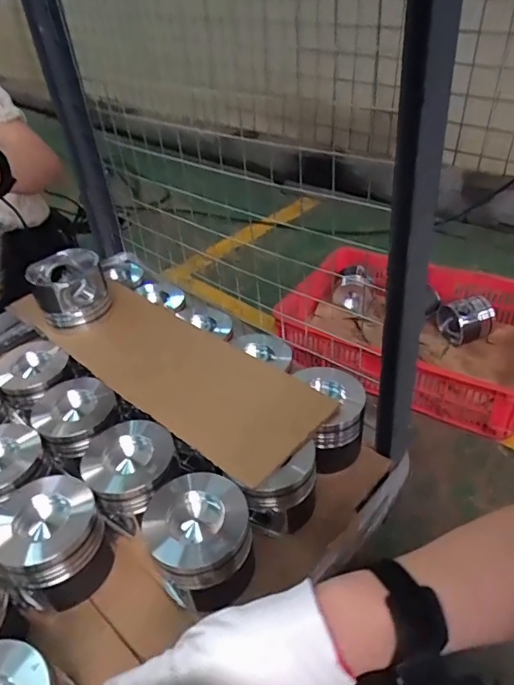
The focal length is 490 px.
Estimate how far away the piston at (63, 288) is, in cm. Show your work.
Edges: (56, 253), (88, 323)
Actual size ≈ 12.7 cm
Size in the image = √((88 − 56)² + (323 − 253)²) = 77 px
Depth = focal length × actual size ÷ size in the image = 490 × 12.7 ÷ 77 = 80.8 cm
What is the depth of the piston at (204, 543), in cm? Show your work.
Edges: (200, 472), (200, 614)
Actual size ≈ 15.9 cm
Size in the image = 614 − 472 = 142 px
Depth = focal length × actual size ÷ size in the image = 490 × 15.9 ÷ 142 = 54.9 cm
